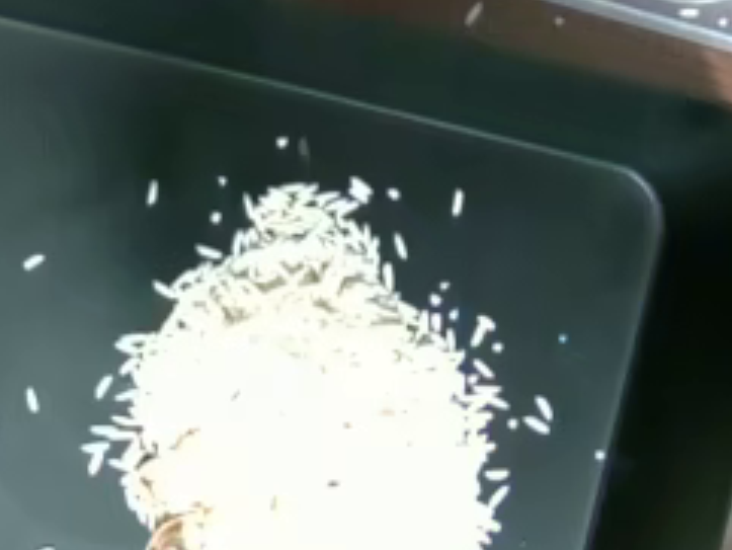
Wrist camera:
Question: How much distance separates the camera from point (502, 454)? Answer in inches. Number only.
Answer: 10.5

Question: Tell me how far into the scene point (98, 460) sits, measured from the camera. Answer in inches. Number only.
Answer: 9.6

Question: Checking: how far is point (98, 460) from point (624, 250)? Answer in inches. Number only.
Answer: 5.8

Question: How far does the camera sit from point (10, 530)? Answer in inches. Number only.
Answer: 9.4

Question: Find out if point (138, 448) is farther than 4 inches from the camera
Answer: yes

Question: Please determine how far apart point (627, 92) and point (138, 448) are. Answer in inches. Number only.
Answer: 5.7

